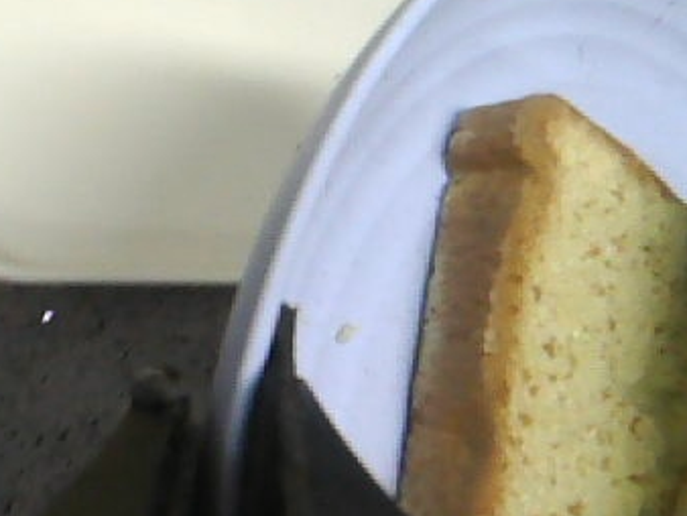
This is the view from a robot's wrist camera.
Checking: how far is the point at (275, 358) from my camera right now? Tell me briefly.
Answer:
11.6 cm, roughly.
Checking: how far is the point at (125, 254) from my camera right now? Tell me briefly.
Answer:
29.3 cm, roughly.
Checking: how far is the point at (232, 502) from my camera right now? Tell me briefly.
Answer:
11.0 cm, roughly.
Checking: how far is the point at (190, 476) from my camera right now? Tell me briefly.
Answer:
10.7 cm, roughly.
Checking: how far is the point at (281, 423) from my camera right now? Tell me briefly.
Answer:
10.4 cm, roughly.
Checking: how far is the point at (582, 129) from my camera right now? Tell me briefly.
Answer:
18.8 cm, roughly.
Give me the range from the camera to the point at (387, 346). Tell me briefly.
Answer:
18.4 cm or so.
